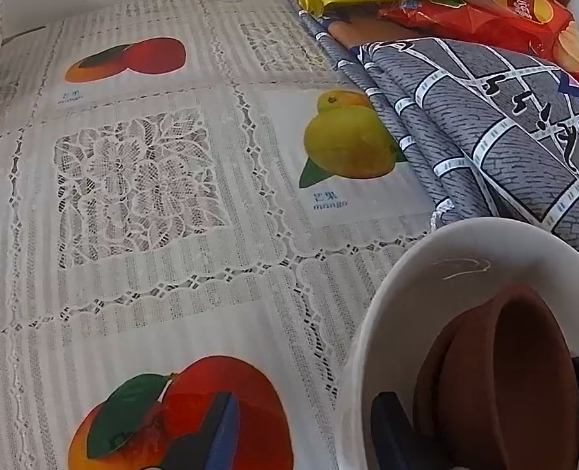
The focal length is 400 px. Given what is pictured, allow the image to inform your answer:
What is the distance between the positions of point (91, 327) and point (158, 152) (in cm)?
9.4

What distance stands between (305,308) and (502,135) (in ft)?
0.377

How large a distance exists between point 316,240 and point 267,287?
3.2 centimetres

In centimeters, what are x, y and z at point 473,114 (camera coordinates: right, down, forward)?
(8.2, -5.8, 16.2)

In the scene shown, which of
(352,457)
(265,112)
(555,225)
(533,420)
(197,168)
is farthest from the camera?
(265,112)

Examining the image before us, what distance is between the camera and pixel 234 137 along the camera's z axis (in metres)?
0.202

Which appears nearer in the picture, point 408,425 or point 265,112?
point 408,425

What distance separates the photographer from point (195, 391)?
0.131 meters

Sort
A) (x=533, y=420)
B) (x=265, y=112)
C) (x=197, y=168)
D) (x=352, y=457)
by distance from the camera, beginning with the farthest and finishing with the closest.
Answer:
(x=265, y=112)
(x=197, y=168)
(x=533, y=420)
(x=352, y=457)

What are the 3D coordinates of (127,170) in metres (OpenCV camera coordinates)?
(-0.079, -0.034, 0.183)

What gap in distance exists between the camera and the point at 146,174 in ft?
0.601

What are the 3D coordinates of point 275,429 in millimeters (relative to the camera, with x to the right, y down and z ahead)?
(-5, 68, 127)

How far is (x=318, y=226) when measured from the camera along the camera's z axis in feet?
0.582

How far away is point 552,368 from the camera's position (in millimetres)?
106

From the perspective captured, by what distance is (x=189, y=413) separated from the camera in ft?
0.415

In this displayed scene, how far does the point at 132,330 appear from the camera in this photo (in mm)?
141

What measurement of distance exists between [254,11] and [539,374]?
1.058 feet

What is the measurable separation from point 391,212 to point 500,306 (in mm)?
97

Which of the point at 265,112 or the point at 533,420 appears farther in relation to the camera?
the point at 265,112

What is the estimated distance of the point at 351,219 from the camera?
0.599 ft

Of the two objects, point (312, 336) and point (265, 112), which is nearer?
point (312, 336)

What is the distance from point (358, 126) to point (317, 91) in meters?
0.036

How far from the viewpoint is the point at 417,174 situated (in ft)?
0.659
